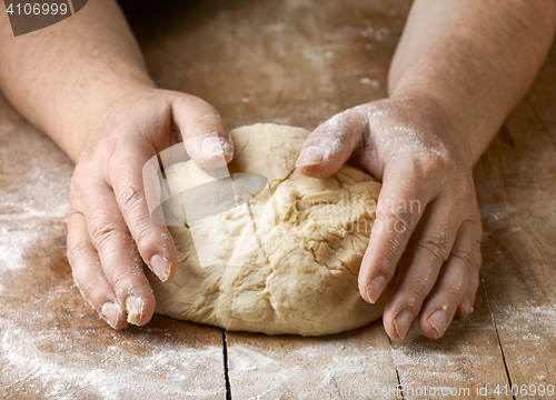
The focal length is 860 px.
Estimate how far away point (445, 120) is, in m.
0.732
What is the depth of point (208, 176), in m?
0.680
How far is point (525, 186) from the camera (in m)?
0.808
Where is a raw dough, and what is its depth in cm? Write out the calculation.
Location: (287, 250)
Edges: (182, 319), (367, 175)
Apparent span = sqrt((367 - 182)^2 + (319 - 175)^2) = 234 px
True span: about 18.0 cm
Distance from the camera = focal length * true span / apparent span = 860 * 18.0 / 234 = 66.2 cm
